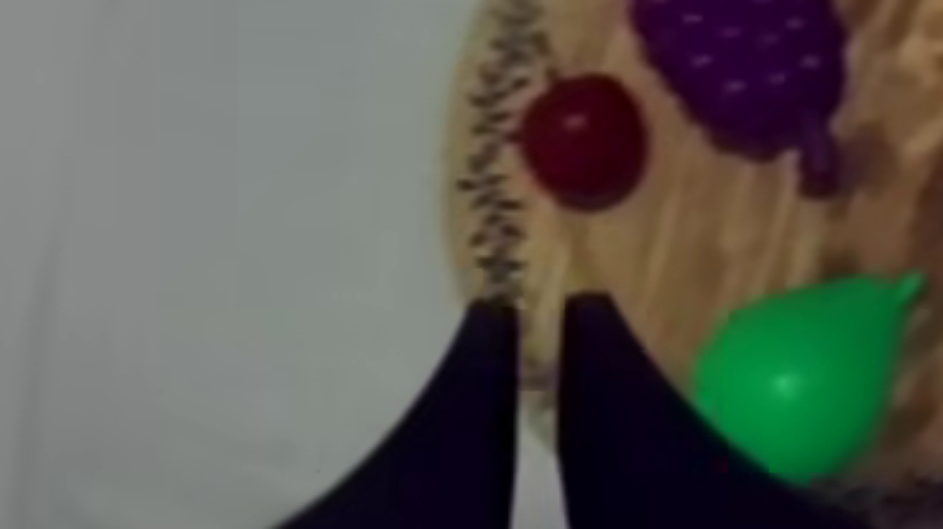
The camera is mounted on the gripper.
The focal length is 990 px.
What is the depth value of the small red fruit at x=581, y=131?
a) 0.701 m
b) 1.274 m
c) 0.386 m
c
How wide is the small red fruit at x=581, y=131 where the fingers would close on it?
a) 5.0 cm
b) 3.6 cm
a
